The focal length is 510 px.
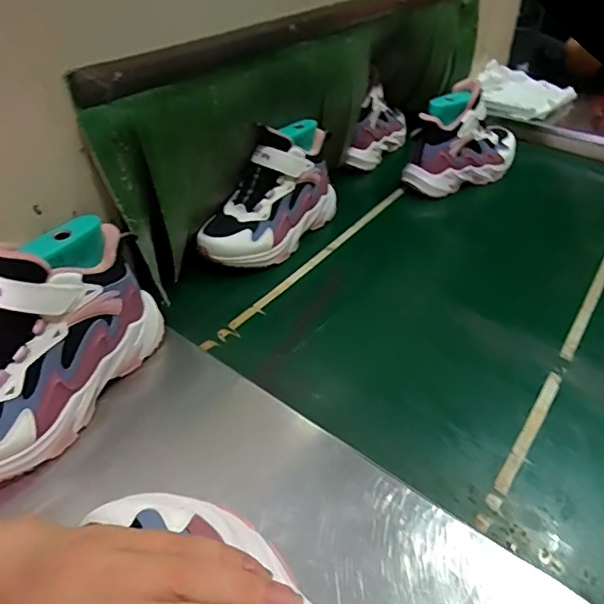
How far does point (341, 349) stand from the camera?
62.4cm

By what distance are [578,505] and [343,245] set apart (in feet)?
1.349

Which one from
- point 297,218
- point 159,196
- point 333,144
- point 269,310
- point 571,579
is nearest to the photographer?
point 571,579

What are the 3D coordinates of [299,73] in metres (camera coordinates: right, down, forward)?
(-0.003, -0.278, 0.616)

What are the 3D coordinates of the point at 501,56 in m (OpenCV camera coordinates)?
(0.418, -0.513, 1.061)

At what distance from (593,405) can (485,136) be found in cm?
47.7

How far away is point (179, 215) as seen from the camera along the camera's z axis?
0.570 metres

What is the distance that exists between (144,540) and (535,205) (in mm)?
820

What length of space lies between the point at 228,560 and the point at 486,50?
1084 millimetres

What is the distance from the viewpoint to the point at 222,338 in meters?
0.556

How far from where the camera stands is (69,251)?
0.416 metres

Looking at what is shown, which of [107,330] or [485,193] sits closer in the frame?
[107,330]

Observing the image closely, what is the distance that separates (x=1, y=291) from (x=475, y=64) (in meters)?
0.957

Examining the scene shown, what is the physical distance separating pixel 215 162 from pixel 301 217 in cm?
14.3

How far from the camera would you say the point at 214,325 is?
0.565 metres

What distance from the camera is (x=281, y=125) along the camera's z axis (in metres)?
0.643

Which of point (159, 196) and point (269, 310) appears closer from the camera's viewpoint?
point (159, 196)

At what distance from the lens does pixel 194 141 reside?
540 millimetres

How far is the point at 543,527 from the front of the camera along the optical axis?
0.392 meters

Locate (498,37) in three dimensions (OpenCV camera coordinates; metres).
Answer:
(0.396, -0.533, 1.023)

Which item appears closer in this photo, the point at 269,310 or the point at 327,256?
the point at 269,310

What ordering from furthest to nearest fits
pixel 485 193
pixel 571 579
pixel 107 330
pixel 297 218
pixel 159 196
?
pixel 485 193 > pixel 297 218 > pixel 159 196 > pixel 107 330 > pixel 571 579

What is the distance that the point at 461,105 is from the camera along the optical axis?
2.428 feet
